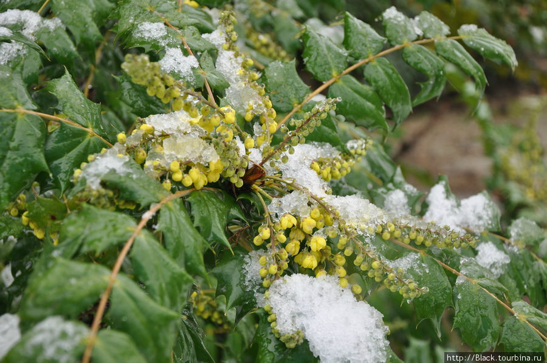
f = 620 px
the melting snow clump near (459, 213) distance from the leaf stem near (354, 68) = 0.13 m
lens-to-melting snow clump near (459, 213) distance = 0.44 m
measured depth of the leaf stem near (354, 68) = 0.39 m
